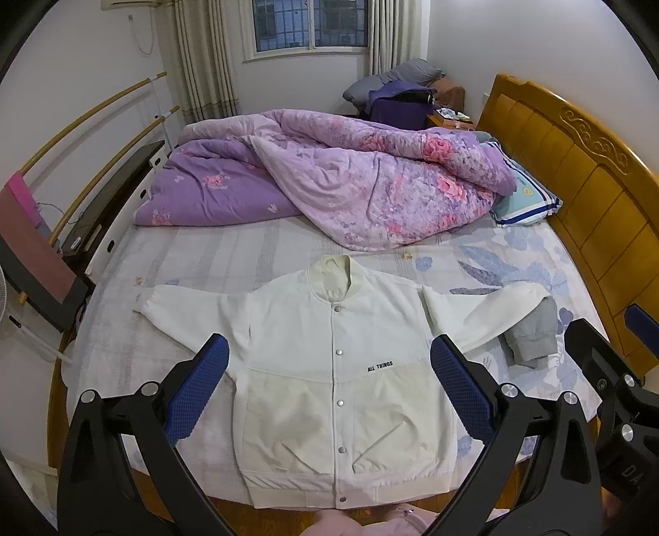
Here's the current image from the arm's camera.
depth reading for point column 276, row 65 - 7.6 feet.
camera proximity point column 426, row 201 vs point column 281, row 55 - Point column 426, row 201.
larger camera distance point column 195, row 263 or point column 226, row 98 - Point column 226, row 98.
